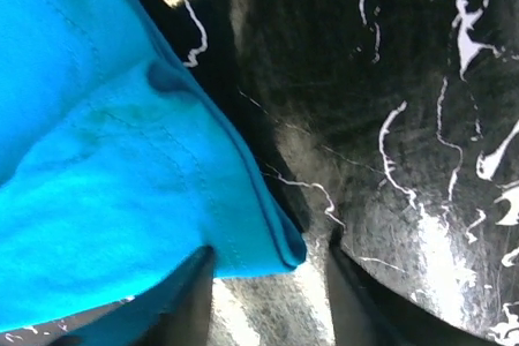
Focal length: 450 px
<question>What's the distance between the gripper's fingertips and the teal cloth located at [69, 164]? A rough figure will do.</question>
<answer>About 7 cm from the teal cloth located at [69, 164].</answer>
